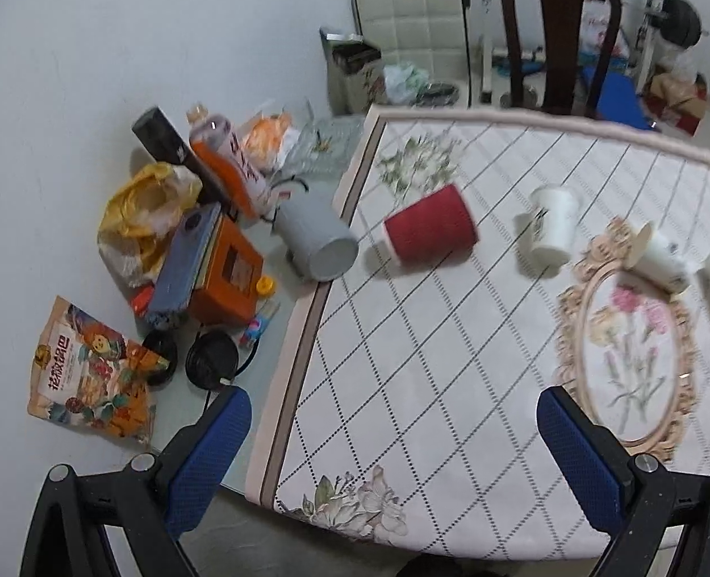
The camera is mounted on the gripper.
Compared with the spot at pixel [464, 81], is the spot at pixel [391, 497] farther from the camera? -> No
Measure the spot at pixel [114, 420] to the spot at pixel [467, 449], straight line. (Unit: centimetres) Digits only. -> 48.3
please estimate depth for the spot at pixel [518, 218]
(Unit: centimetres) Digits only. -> 45.5
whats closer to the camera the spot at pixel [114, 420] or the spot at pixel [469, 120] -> spot at pixel [114, 420]
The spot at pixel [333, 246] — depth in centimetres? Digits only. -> 43.8
